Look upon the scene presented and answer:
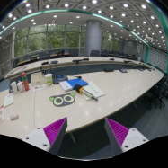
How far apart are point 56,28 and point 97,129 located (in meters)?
6.063

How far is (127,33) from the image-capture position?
512.8 centimetres

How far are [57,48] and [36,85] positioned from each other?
5.099 metres

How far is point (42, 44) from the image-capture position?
4307 mm

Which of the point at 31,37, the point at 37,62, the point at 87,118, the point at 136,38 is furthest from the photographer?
the point at 136,38

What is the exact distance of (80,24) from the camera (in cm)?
456.4

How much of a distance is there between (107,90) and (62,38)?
560.0 centimetres

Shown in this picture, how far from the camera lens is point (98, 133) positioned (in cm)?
111.5

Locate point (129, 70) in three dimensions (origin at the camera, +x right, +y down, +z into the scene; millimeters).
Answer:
(1216, -382, 1828)

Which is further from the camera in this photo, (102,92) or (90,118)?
(102,92)

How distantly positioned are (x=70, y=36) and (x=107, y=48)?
382.6cm

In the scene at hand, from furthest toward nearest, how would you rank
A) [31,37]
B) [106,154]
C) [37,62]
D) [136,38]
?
[136,38]
[31,37]
[37,62]
[106,154]

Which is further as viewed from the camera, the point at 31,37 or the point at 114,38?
the point at 114,38

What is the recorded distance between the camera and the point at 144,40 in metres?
5.192

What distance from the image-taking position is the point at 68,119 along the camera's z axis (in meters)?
0.493

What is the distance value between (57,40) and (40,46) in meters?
1.293

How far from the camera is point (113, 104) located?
2.111ft

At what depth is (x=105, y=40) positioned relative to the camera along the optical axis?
21.390 feet

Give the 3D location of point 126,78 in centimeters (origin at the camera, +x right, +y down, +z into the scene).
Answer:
(74.4, -10.7, 125.0)

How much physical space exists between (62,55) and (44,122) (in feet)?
10.264

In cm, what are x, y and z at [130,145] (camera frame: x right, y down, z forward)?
(5.3, 6.9, 5.5)

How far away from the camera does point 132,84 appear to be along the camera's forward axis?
3.518ft

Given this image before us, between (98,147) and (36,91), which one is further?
(98,147)
